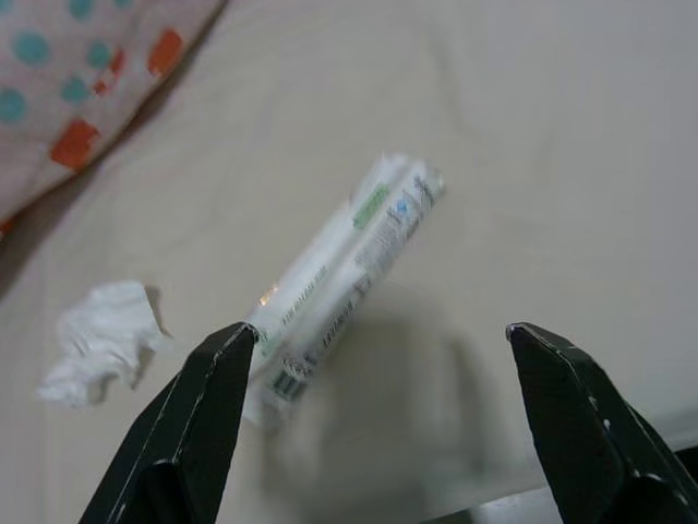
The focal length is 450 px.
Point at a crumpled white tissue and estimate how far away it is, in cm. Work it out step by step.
Pixel: (98, 340)
Opposite edges: (49, 370), (156, 317)
Span in pixels = √((156 − 49)² + (370 − 317)²) = 119 px
Actual span ≈ 5.8 cm
Distance from the camera = focal length × actual span ÷ span in pixels = 450 × 5.8 ÷ 119 = 21.9 cm
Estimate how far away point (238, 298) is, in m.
0.218
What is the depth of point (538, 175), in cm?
21.6
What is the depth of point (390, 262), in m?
0.210
